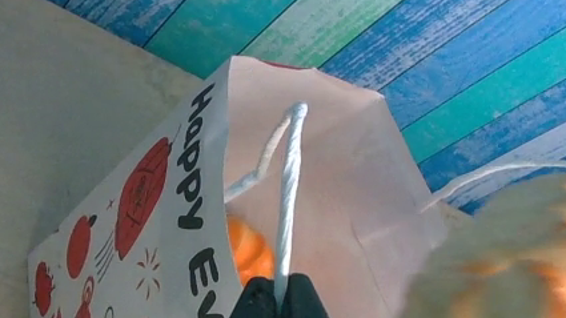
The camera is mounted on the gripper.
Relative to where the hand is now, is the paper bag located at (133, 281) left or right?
Left
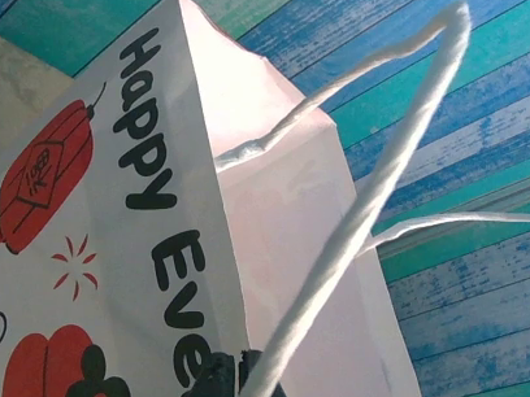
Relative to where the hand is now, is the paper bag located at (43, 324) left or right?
Left
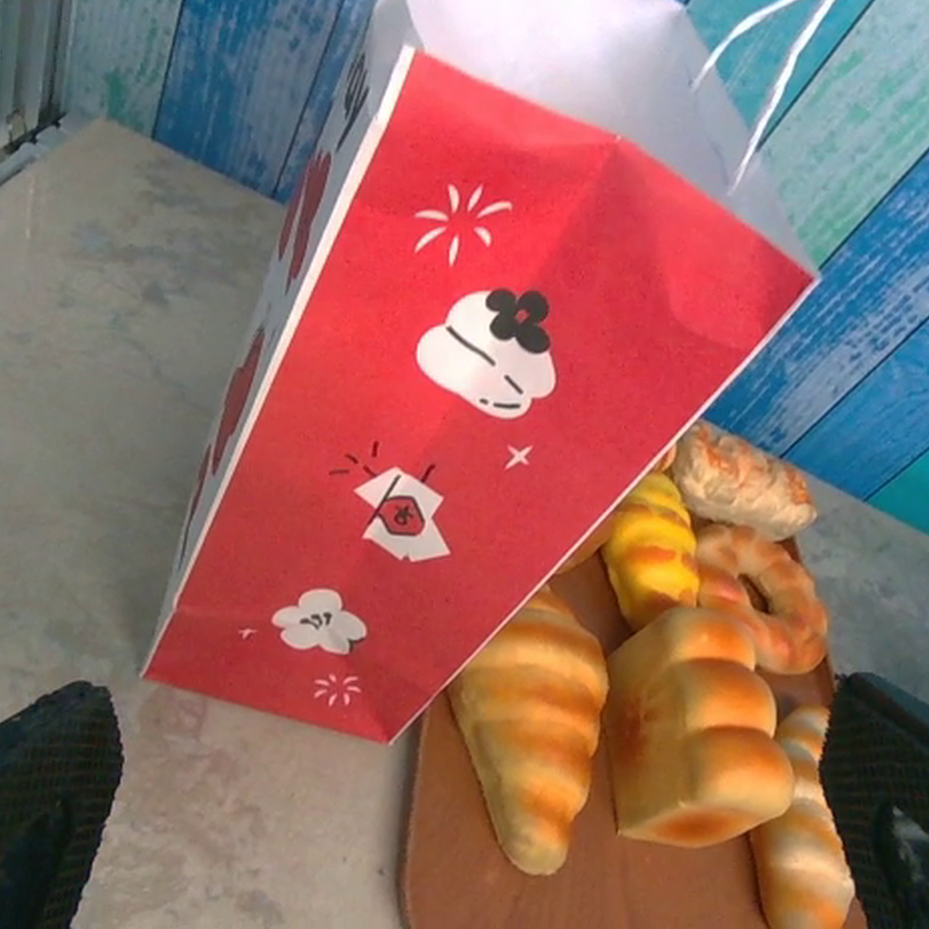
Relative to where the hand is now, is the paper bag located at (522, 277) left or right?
Right
